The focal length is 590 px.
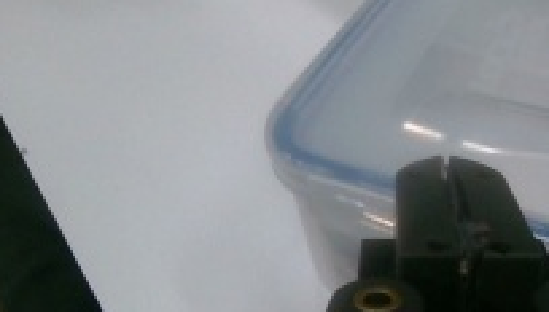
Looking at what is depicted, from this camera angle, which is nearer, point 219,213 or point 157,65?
point 219,213

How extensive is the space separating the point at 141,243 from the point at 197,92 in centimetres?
8.6

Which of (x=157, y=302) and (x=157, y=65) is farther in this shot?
(x=157, y=65)

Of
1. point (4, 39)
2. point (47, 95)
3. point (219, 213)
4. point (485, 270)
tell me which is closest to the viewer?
point (485, 270)

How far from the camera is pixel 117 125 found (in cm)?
27.3

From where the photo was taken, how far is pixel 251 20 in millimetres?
319

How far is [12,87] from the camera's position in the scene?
306mm

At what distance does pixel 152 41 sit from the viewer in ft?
1.041

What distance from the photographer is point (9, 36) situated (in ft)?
1.120

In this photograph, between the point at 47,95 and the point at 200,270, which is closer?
the point at 200,270

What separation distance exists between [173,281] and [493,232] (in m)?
0.148

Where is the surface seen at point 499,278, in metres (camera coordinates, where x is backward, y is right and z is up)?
(-0.072, 0.029, -0.016)

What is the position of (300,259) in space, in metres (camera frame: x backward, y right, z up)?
(-0.203, 0.009, -0.036)

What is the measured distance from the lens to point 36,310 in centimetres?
25.0

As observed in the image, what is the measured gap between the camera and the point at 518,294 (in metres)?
0.072

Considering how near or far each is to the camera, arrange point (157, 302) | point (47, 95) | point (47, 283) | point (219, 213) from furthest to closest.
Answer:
point (47, 95) → point (47, 283) → point (219, 213) → point (157, 302)

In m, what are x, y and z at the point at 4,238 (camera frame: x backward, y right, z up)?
(-0.283, -0.117, -0.037)

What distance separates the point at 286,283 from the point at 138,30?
0.185 metres

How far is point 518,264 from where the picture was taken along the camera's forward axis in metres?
0.071

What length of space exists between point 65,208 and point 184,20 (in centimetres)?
13.1

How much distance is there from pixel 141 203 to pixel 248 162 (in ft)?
0.142

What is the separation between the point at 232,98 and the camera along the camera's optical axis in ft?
0.899
